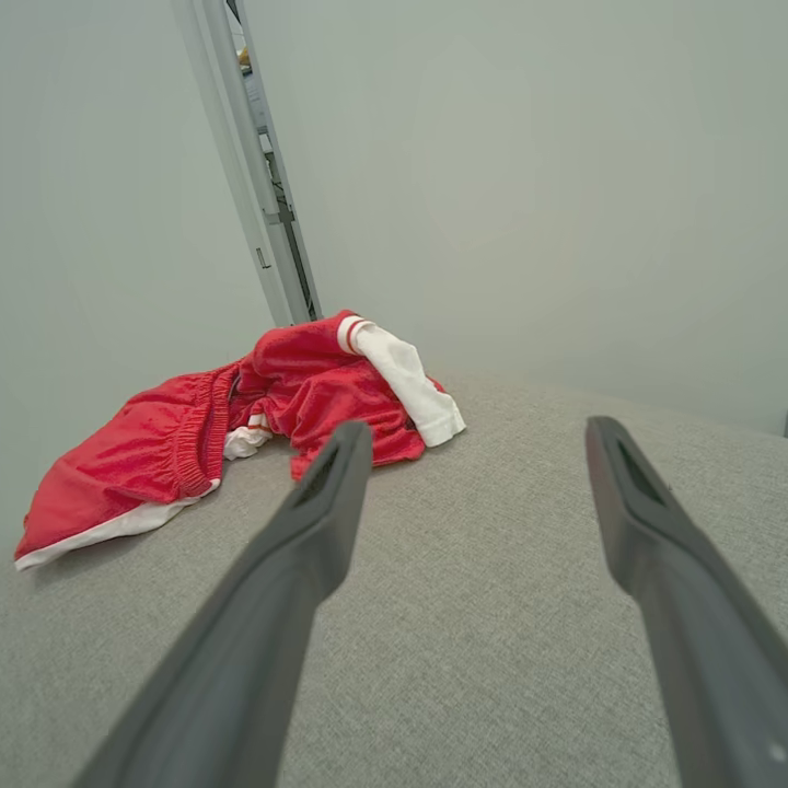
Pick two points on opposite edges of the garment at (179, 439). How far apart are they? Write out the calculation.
Physical size ≈ 30.0 cm
Edges: (44, 478), (423, 371)
Apparent size = √((423 - 44)² + (478 - 371)²) = 394 px
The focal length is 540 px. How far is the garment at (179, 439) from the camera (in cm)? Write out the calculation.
Distance from the camera = focal length × physical size / apparent size = 540 × 30.0 / 394 = 41.1 cm
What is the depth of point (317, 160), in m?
1.060
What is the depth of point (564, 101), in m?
0.700
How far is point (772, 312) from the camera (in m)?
0.645
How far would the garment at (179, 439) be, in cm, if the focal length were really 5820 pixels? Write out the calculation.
Distance from the camera = focal length × physical size / apparent size = 5820 × 30.0 / 394 = 443.1 cm
